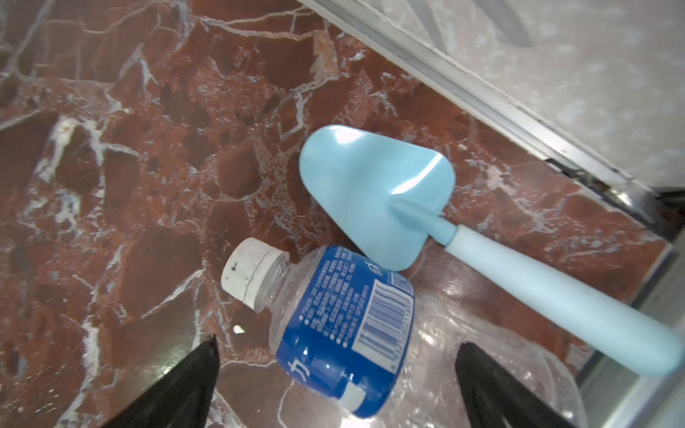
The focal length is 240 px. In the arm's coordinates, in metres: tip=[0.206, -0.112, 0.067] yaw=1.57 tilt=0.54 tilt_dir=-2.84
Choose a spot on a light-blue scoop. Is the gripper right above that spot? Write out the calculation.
Light-blue scoop: at (379, 182)
Spot straight below the gripper: (330, 353)
Error right in the picture: about 0.021 m
Error up in the picture: about 0.072 m
Picture right, in the arm's axes = (cos(yaw), sin(yaw)) = (cos(1.57), sin(1.57)) = (0.001, 1.000)
Picture up, in the arm's axes = (-sin(yaw), cos(yaw)) = (-1.000, 0.001)
Move = error right * picture right + error up * picture up = 0.021 * (0.001, 1.000) + 0.072 * (-1.000, 0.001) = (-0.072, 0.021) m
Goal = tip + move = (0.206, -0.112) + (-0.072, 0.021) = (0.134, -0.091) m
Distance to move = sqrt((-0.072)^2 + 0.021^2) = 0.075 m
Lined up (within 0.02 m)? 0.075 >= 0.02, so no
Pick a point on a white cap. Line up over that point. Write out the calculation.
White cap: at (255, 256)
Spot straight below the gripper: (330, 353)
Error right in the picture: about -0.040 m
Error up in the picture: about 0.033 m
Picture right, in the arm's axes = (cos(yaw), sin(yaw)) = (cos(1.57), sin(1.57)) = (0.001, 1.000)
Picture up, in the arm's axes = (-sin(yaw), cos(yaw)) = (-1.000, 0.001)
Move = error right * picture right + error up * picture up = -0.040 * (0.001, 1.000) + 0.033 * (-1.000, 0.001) = (-0.033, -0.040) m
Goal = tip + move = (0.206, -0.112) + (-0.033, -0.040) = (0.173, -0.152) m
Distance to move = sqrt((-0.033)^2 + (-0.040)^2) = 0.052 m
Lined up before the move (within 0.02 m)? 0.052 >= 0.02, so no
